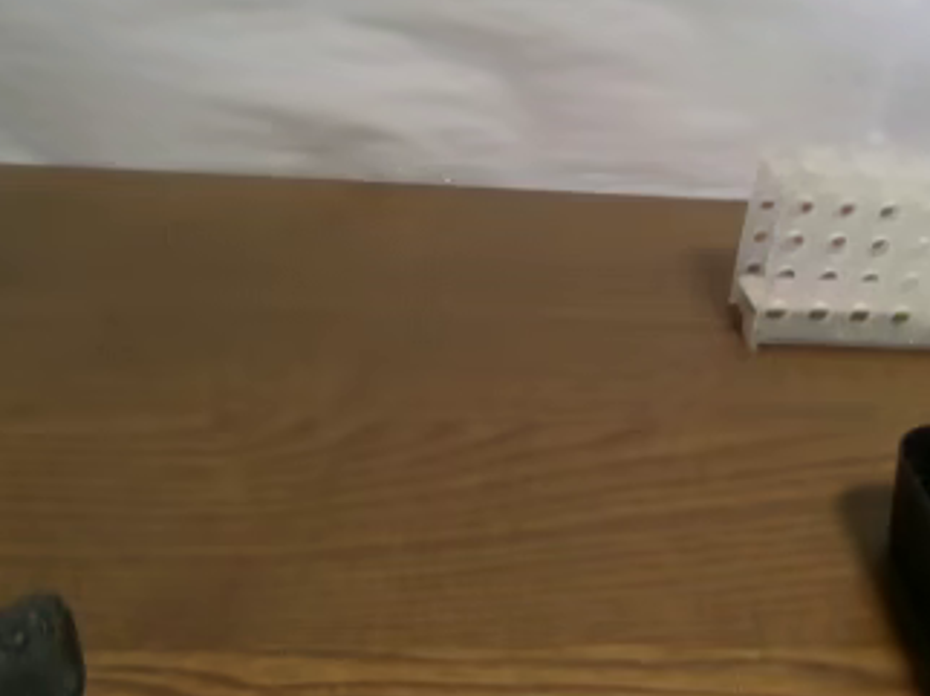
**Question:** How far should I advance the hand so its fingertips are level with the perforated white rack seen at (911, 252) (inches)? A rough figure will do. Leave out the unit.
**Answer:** 15

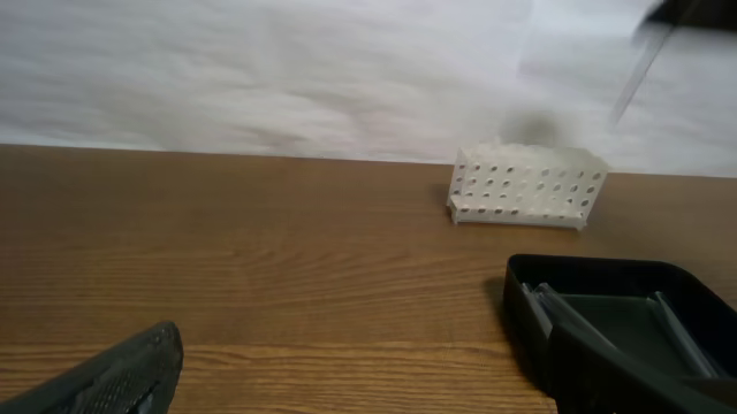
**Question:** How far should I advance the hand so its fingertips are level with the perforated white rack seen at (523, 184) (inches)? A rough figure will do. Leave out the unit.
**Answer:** 15

